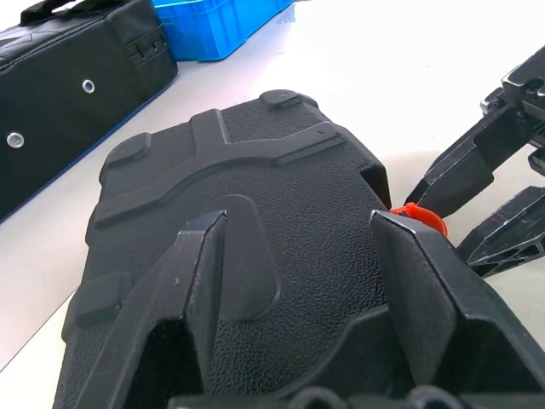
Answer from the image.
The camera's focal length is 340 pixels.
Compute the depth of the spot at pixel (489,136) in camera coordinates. 147mm
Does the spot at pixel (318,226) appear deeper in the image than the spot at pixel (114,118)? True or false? false
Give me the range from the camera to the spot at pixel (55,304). 199mm
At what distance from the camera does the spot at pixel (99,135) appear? 361mm
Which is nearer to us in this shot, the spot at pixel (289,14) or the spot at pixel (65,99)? the spot at pixel (65,99)
